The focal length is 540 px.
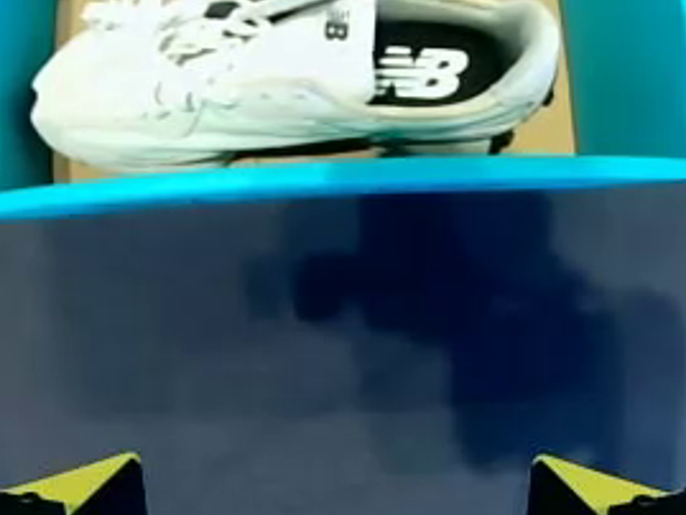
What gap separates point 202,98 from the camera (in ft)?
0.769

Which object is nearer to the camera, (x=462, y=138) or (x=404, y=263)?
(x=462, y=138)

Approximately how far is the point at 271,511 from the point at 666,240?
0.349m

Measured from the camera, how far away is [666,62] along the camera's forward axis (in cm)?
21.8

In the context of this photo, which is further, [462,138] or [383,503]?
[383,503]

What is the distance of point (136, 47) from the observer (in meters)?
0.245

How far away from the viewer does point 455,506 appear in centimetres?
35.7

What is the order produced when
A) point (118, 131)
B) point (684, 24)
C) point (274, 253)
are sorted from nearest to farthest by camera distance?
1. point (684, 24)
2. point (118, 131)
3. point (274, 253)

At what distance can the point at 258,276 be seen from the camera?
1.112ft

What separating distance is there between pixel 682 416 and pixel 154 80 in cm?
43.8

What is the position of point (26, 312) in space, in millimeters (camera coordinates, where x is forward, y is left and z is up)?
(338, 227, -38)

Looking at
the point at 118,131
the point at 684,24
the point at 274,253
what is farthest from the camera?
the point at 274,253

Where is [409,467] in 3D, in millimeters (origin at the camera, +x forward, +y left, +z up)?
(353, -47, -147)

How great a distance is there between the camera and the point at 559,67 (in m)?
0.329

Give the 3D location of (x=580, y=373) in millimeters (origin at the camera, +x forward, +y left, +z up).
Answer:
(350, -169, -82)

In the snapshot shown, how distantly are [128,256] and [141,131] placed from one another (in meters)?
0.110

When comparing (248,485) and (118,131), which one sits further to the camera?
(248,485)

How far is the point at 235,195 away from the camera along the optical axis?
0.207 meters

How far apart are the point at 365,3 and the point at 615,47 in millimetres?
153

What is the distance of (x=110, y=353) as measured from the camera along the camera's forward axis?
0.342 m

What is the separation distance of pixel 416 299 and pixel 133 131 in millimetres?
200

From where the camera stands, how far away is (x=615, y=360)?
0.350 m
